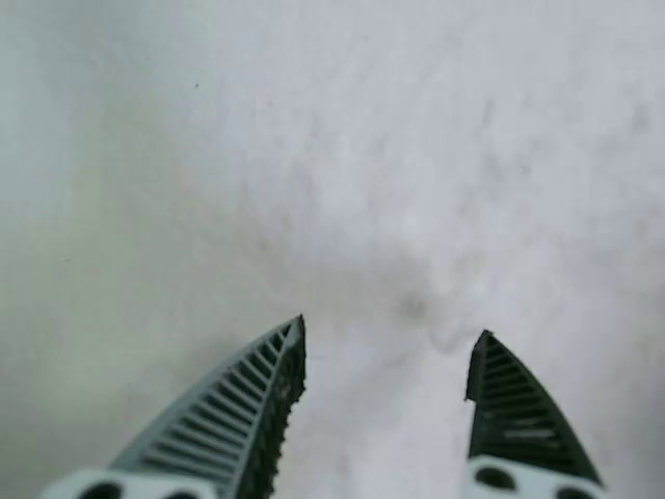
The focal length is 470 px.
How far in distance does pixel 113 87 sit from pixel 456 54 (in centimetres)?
10.6

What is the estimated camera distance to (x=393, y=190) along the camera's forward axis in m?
0.142

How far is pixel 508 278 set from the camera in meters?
0.138

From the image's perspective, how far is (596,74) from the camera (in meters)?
0.134

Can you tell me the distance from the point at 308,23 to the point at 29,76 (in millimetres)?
91

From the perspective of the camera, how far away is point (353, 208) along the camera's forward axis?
143 millimetres

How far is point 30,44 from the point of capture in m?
0.151

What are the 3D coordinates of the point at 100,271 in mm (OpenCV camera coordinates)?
(-71, 9, 152)

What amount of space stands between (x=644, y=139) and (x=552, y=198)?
0.030 m

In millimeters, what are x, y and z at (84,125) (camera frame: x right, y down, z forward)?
(-75, -38, 151)

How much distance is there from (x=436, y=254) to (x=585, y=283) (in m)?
0.042

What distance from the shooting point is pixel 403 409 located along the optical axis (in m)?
0.143

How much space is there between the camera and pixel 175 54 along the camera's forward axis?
0.486 feet

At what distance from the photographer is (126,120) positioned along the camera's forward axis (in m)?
0.150

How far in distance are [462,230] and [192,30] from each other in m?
0.103

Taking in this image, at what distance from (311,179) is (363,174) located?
0.016m

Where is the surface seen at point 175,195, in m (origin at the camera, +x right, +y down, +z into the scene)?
(-0.046, -0.015, 0.149)

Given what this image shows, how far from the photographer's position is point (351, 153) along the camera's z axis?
0.468 feet
